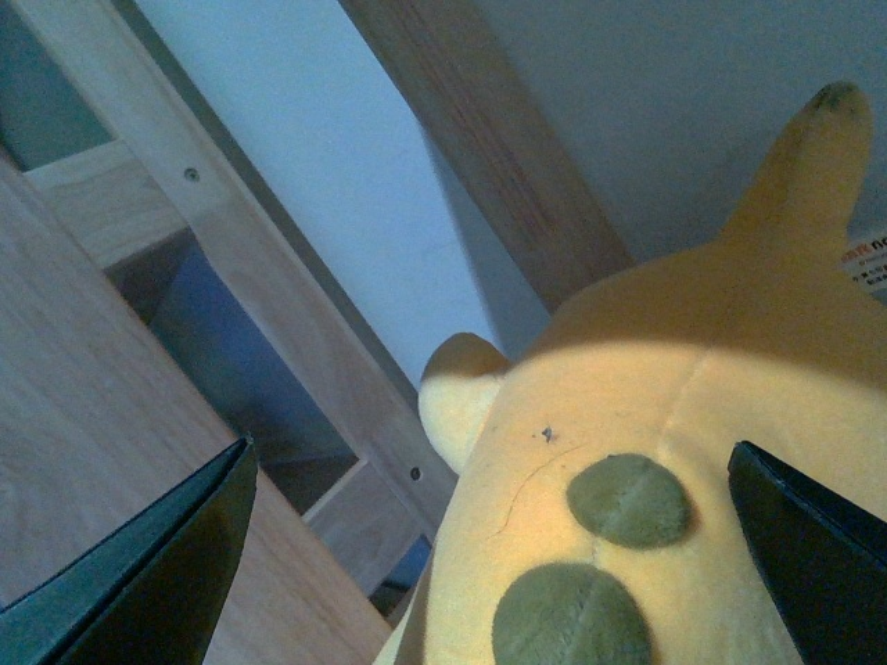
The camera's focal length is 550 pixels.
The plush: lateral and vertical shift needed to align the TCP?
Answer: Right: 1.6 centimeters / down: 0.4 centimeters.
